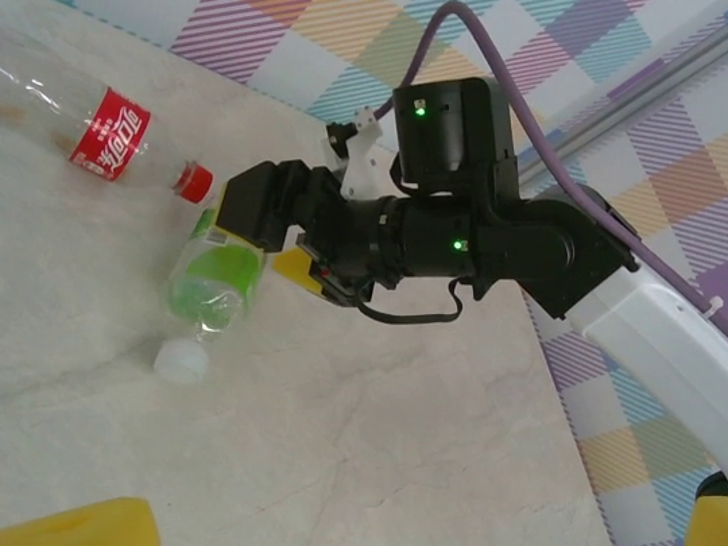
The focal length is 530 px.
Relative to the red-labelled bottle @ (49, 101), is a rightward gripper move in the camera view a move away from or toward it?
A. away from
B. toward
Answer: A.
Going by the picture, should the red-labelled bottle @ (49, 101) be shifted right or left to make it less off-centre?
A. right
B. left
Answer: A.
